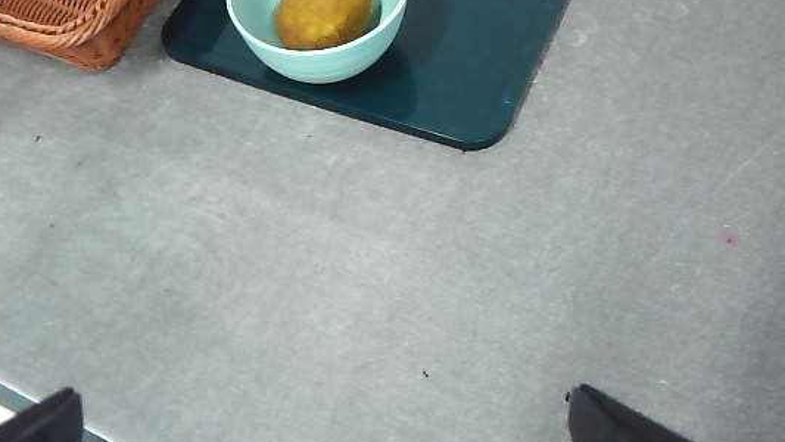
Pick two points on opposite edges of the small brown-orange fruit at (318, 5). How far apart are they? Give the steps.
Actual size ≈ 6.3 cm
Edges: (279, 5), (373, 5)
Size in pixels = 373 - 279 = 94 px
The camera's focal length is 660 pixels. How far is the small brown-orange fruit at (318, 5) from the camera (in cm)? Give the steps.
Distance from the camera = focal length * actual size / size in pixels = 660 * 6.3 / 94 = 44.2 cm
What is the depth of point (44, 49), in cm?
45.0
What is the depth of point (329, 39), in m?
0.434
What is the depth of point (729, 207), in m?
0.385
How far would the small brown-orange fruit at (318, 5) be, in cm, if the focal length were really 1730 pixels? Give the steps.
Distance from the camera = focal length * actual size / size in pixels = 1730 * 6.3 / 94 = 115.9 cm
